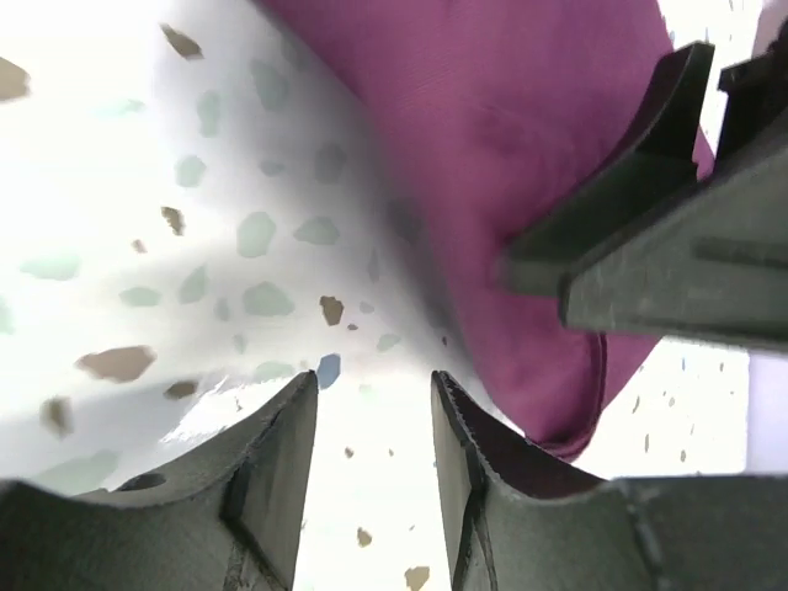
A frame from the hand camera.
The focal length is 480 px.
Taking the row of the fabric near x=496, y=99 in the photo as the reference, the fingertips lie below it.
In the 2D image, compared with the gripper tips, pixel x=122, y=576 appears lower.
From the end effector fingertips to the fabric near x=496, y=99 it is 4.6 in.
